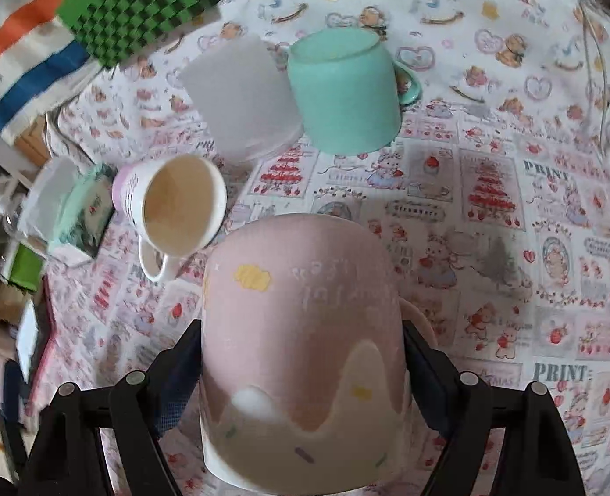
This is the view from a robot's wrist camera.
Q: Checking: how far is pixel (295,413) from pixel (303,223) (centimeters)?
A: around 6.1 centimeters
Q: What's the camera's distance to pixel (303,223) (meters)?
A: around 0.094 meters
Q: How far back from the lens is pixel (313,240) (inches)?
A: around 3.5 inches
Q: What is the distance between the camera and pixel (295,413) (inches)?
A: around 2.6 inches
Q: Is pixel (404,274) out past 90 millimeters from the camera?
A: yes
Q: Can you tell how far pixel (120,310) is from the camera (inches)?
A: around 8.7 inches
